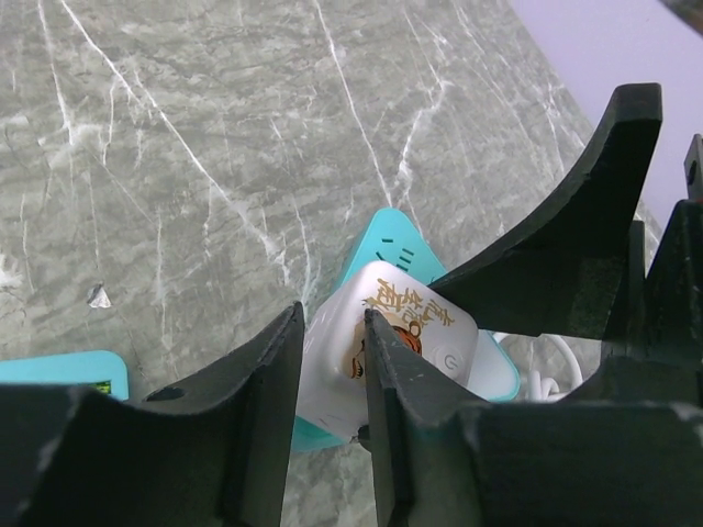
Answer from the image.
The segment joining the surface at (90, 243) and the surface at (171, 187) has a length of 53 mm.
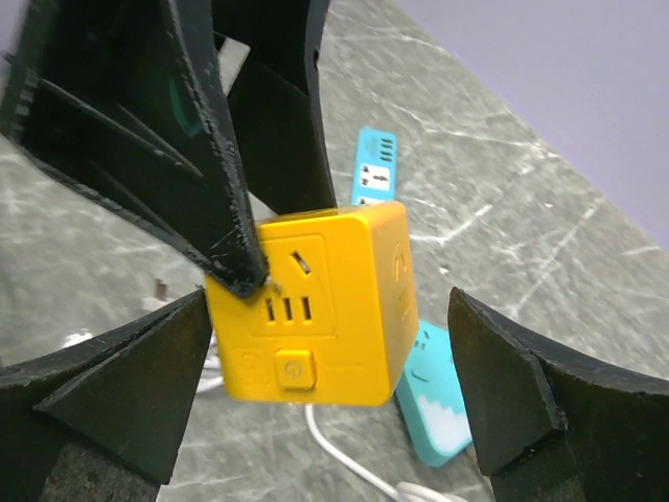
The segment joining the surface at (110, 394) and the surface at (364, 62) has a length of 645 mm.
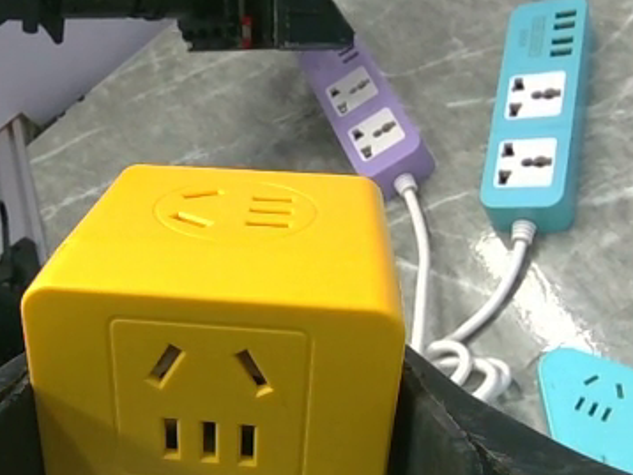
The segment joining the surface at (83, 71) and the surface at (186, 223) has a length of 722 mm.
